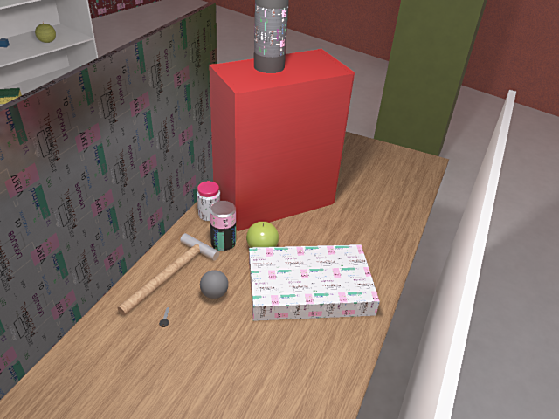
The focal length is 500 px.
Tell me the distance from the viewpoint to the jar seen at (207, 198). [m]
1.34 meters.
Tell me the distance from the viewpoint to the spot at (53, 233). [m]
1.37 meters.
Tell me the distance from the viewpoint to the spot at (316, 253). [m]
1.24 meters.
Tell me the distance from the viewpoint to the hammer seen at (169, 271). [m]
1.21 meters.
Tell me the distance from the viewpoint to the box seen at (311, 283). [m]
1.16 meters.
Tell me the distance from the viewpoint to the can seen at (223, 225). [m]
1.24 meters.
the spot at (323, 120) or the spot at (167, 374) nearer to camera
The spot at (167, 374).
